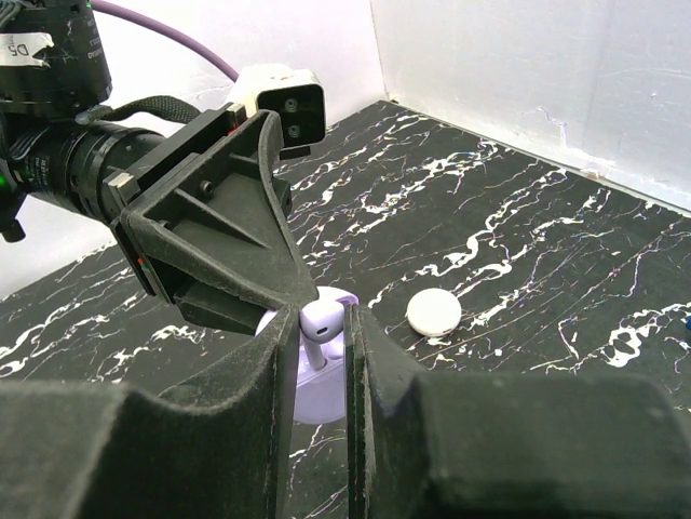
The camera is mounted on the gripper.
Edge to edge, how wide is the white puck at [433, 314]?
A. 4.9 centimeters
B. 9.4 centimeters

A

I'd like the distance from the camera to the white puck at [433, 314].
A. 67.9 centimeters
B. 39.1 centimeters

B

